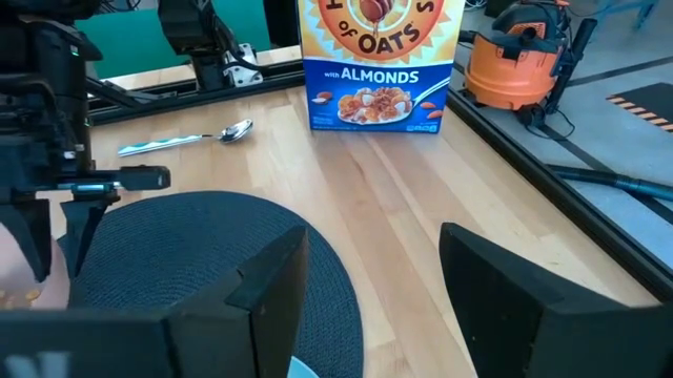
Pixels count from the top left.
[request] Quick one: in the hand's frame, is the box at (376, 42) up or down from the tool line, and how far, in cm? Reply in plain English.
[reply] The up/down move of the end effector in its own frame that lines it up with the box at (376, 42) is 7.2 cm up.
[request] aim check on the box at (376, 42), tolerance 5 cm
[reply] no
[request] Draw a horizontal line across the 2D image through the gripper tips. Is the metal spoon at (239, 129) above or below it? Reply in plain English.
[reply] In the 2D image, the metal spoon at (239, 129) is above the gripper tips.
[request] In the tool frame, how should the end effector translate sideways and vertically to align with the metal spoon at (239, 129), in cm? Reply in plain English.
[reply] It's 15.5 cm to the left and 4.8 cm down in the gripper's frame.
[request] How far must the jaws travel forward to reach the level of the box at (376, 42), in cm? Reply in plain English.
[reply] Estimated 35.6 cm.
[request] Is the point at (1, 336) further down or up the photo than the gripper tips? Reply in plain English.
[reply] In the photo, the point at (1, 336) appears further down.
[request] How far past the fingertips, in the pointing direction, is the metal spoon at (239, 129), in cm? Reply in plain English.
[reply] 41.9 cm ahead.
